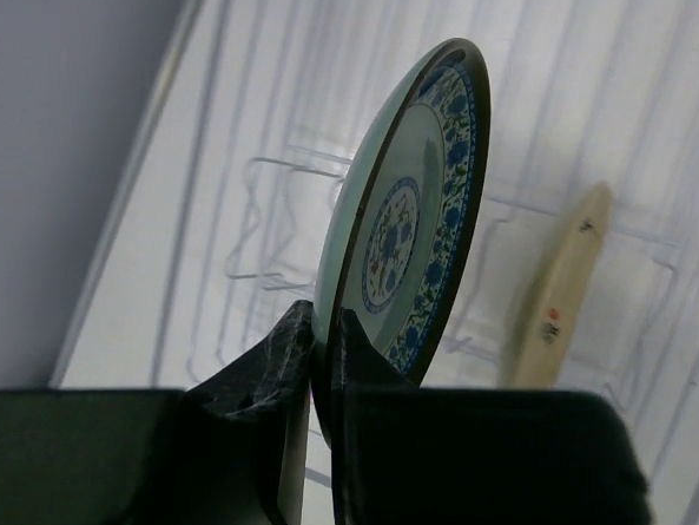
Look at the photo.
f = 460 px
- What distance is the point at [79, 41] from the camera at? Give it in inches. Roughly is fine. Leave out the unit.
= 14
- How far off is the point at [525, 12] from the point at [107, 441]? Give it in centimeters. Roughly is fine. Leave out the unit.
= 37
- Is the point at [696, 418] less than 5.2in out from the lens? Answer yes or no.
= No.
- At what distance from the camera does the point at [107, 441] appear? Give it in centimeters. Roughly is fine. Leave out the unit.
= 3
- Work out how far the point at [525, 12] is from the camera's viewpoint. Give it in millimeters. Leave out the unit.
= 317
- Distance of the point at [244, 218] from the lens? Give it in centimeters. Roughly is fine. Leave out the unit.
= 39
